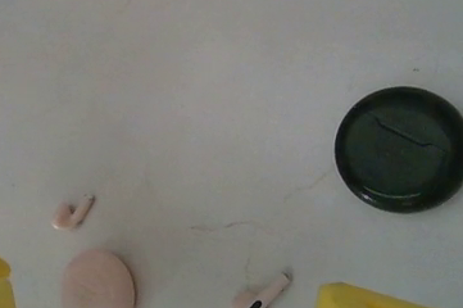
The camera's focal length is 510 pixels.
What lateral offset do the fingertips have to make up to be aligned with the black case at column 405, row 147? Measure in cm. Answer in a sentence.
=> The side offset from the fingertips to the black case at column 405, row 147 works out to 9.0 cm to the right.
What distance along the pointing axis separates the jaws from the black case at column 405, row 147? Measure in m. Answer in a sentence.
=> The black case at column 405, row 147 lies ahead of the gripper tips, along the gripper axis, by 0.096 m.
